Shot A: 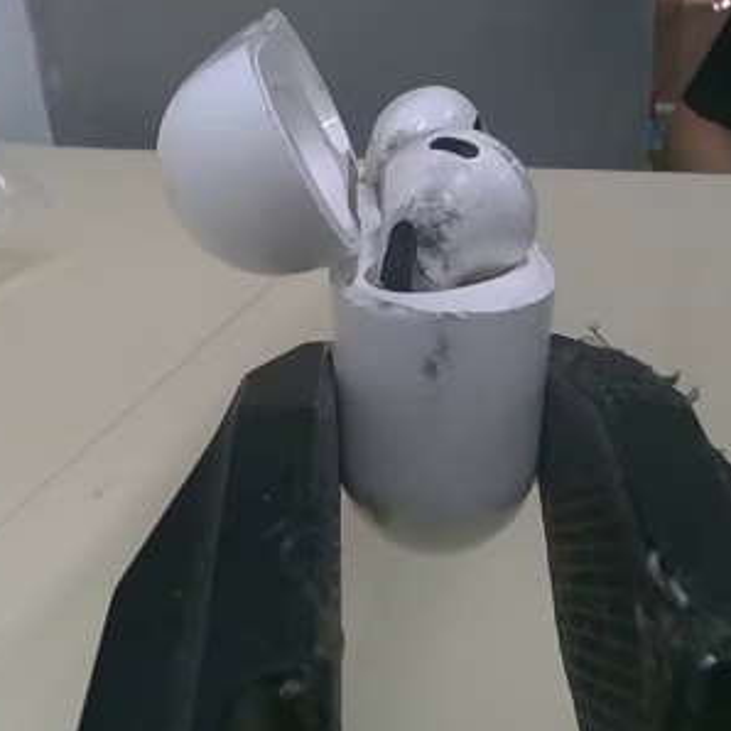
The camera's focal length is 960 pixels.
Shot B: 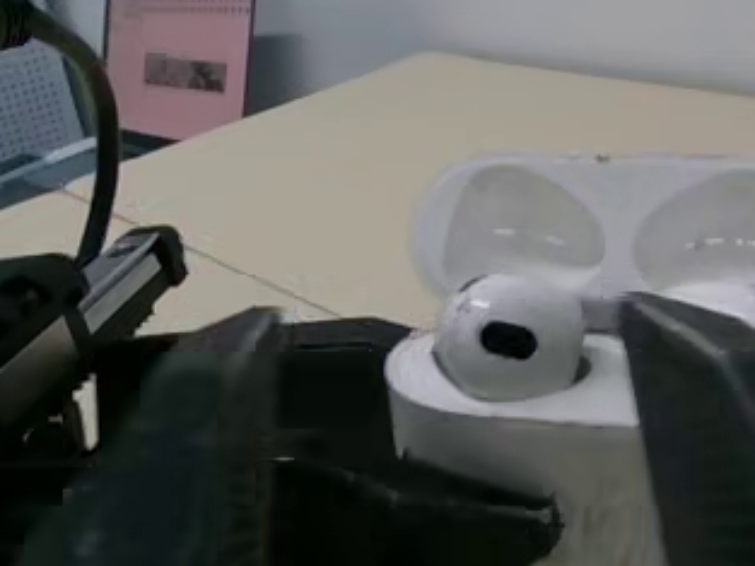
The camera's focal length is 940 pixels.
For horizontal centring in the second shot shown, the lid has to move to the left.
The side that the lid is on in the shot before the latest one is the left.
